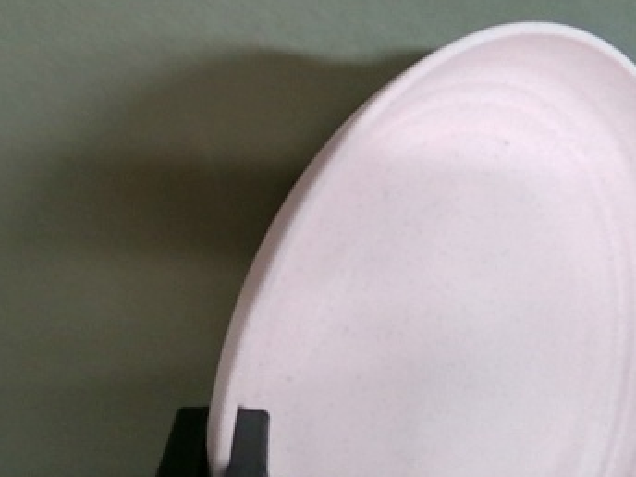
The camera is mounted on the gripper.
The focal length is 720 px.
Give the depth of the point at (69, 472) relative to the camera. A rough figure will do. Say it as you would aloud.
Twenty-one centimetres
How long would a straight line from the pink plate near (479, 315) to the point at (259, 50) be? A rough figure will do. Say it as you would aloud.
Eleven centimetres
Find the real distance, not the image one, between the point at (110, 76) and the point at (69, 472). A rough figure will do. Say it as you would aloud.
Twelve centimetres
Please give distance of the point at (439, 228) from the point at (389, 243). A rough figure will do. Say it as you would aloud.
Two centimetres
